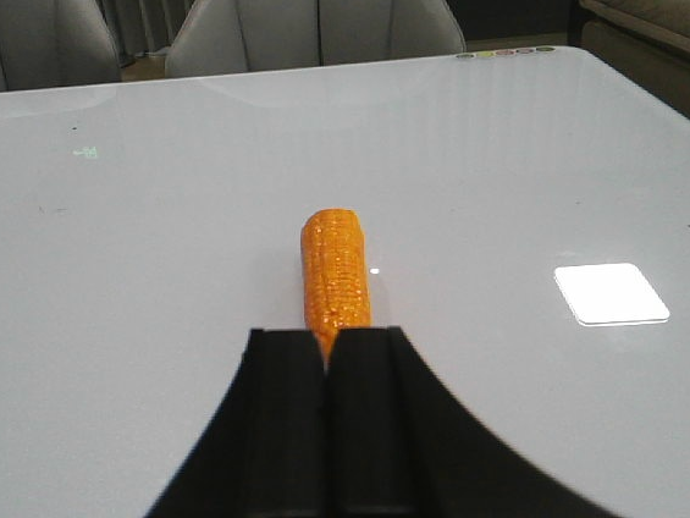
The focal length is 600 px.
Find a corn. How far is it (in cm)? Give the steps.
Location: (336, 273)
Edges: (305, 287), (367, 281)
Apparent size = sqrt((367 - 305)^2 + (287 - 281)^2) = 62 px
Physical size ≈ 3.8 cm
Depth = focal length * physical size / apparent size = 600 * 3.8 / 62 = 36.8 cm
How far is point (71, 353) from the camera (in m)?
0.38
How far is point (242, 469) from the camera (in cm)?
8.0
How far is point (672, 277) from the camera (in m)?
0.40
